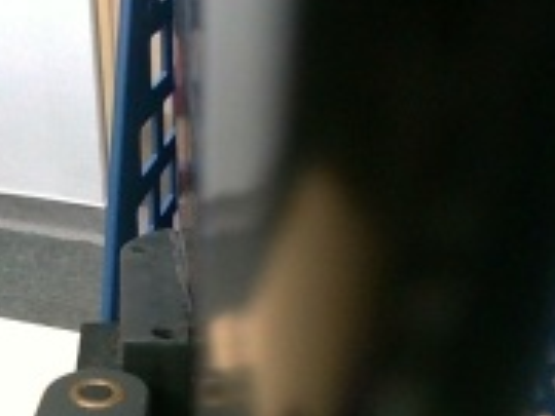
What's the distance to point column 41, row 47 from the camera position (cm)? 141.0 centimeters
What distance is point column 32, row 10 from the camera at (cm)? 137.5 centimeters
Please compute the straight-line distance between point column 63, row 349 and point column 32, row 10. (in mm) 1187 millimeters
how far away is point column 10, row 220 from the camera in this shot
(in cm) 161.2 centimeters
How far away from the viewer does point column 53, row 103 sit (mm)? 1467 millimeters
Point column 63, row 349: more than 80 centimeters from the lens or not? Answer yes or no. no
